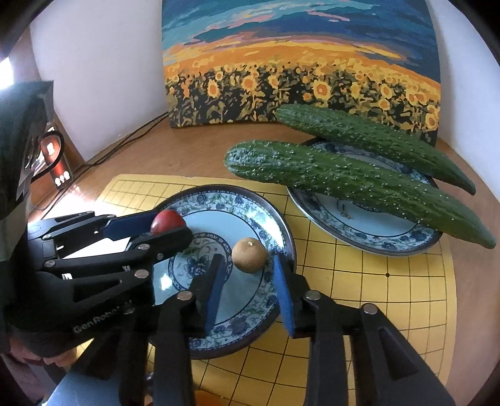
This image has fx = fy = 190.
- In the wrist camera's frame, what's the left/right, up/down and forward/back translation from the sunflower painting @ x=297, y=68 to the small tan fruit @ x=249, y=254? Report lengths in inches. Use signs: + is left and down and forward.
= +2.7, +9.2, -3.8
- Hey, quick question: would the small tan fruit @ x=249, y=254 be narrow enough for the gripper if the fingers open to 2.1 in? Yes or no?
= yes
